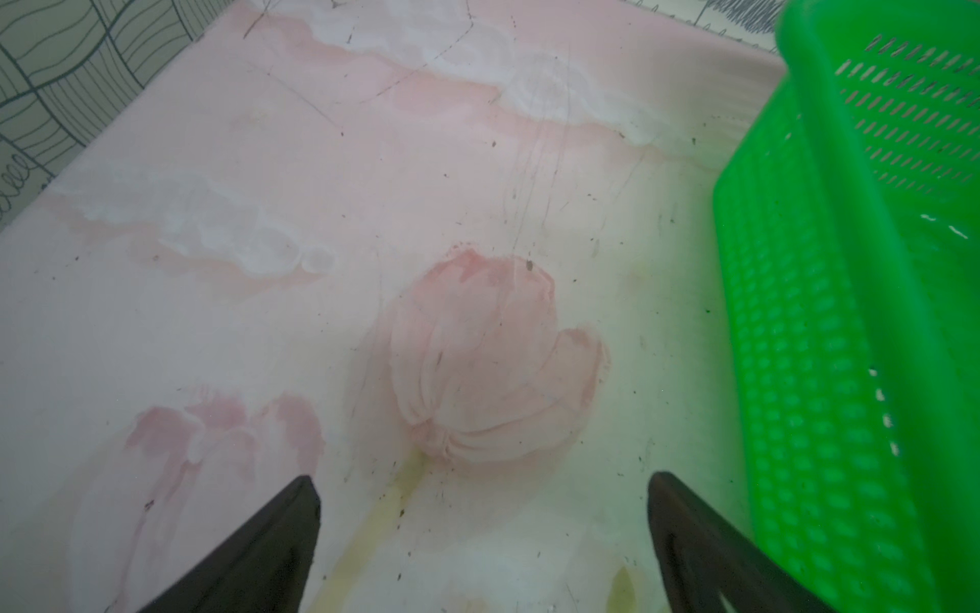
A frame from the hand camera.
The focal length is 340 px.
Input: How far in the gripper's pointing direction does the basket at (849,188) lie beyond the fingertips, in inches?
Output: 2.2 in
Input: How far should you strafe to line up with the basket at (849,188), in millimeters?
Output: right: 122 mm
